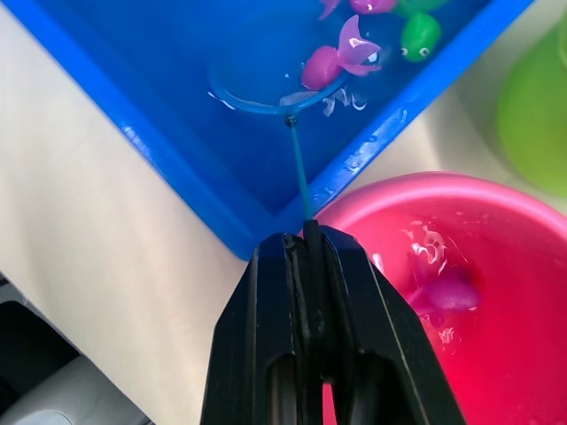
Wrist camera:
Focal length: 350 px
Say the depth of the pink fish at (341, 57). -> Roughly 16.9 centimeters from the viewpoint.
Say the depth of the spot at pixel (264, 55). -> Roughly 18.4 centimeters from the viewpoint.
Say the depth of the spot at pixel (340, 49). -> Roughly 17.0 centimeters from the viewpoint.
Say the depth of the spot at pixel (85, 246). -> Roughly 20.6 centimeters from the viewpoint.
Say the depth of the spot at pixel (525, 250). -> Roughly 13.3 centimeters from the viewpoint.
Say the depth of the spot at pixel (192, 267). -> Roughly 19.8 centimeters from the viewpoint.
